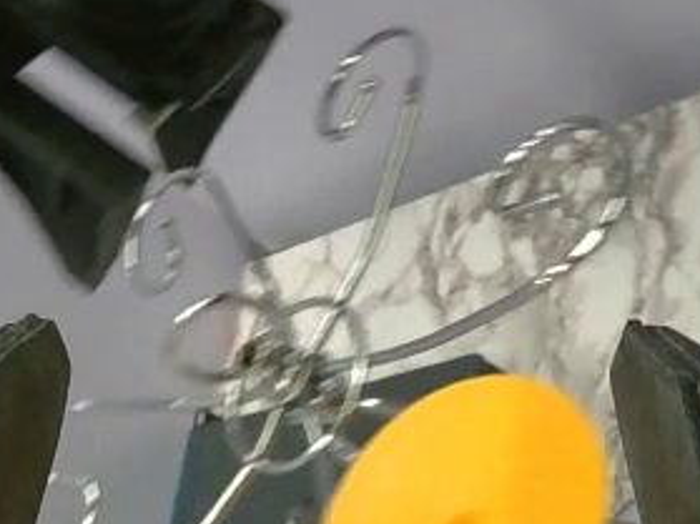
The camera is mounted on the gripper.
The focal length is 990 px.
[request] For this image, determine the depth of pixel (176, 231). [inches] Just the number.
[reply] 35.9
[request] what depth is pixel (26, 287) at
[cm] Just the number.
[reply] 77.3
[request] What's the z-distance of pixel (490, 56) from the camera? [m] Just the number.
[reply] 0.728
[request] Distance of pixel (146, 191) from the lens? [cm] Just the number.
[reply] 31.6
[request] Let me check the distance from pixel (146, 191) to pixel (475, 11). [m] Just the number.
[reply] 0.434
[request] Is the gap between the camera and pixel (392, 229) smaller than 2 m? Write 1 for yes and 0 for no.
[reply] 1
